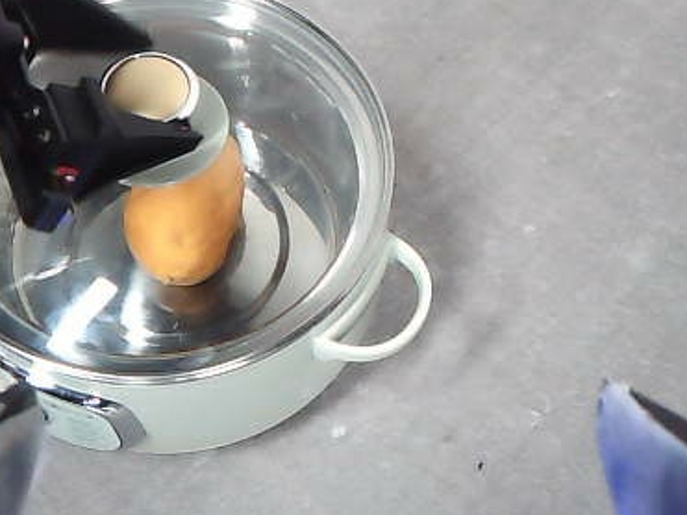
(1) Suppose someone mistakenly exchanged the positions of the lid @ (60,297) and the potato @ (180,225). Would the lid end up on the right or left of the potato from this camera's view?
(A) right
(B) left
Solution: (A)
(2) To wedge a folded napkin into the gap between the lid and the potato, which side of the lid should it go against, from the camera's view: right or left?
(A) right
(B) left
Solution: (A)
